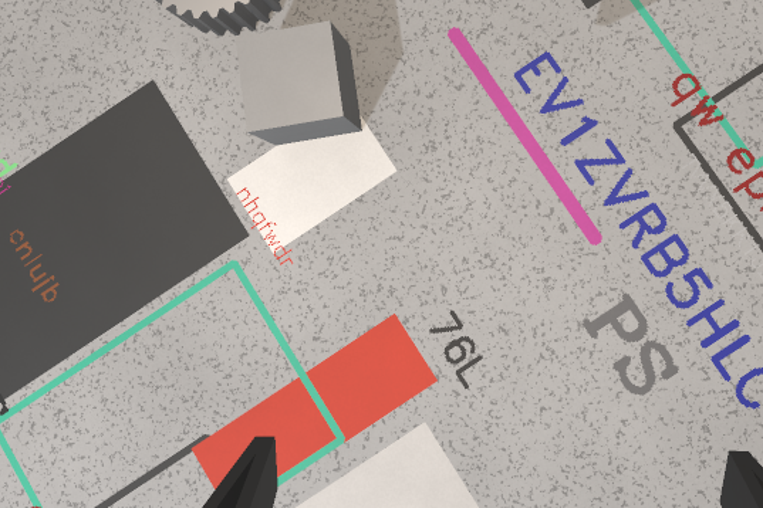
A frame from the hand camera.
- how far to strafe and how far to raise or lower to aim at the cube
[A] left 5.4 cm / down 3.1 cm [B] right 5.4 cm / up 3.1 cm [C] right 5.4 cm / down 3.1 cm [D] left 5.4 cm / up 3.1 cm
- [D]
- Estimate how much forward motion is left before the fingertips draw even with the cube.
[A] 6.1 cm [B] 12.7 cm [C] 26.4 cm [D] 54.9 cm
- [B]
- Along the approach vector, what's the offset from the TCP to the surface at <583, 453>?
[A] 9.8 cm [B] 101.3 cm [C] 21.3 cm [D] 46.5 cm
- [A]
